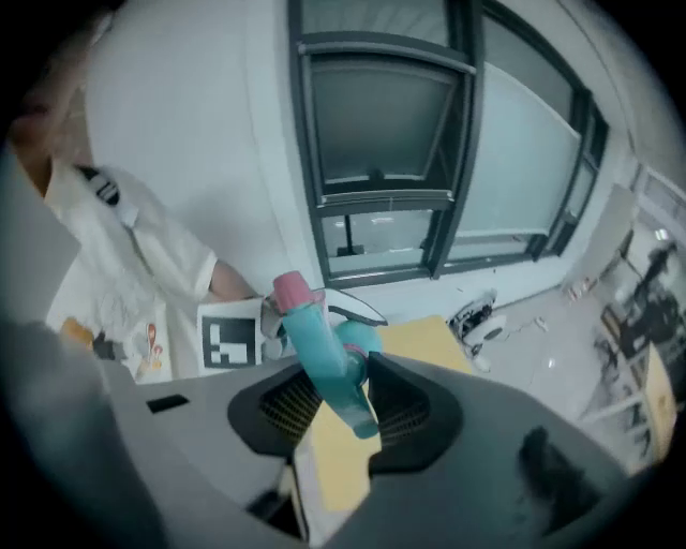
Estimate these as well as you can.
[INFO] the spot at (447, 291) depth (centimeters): 126
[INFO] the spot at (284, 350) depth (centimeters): 16
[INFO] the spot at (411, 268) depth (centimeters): 142
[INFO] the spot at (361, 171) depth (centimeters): 103
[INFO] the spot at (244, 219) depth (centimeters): 60
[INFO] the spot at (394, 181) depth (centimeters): 108
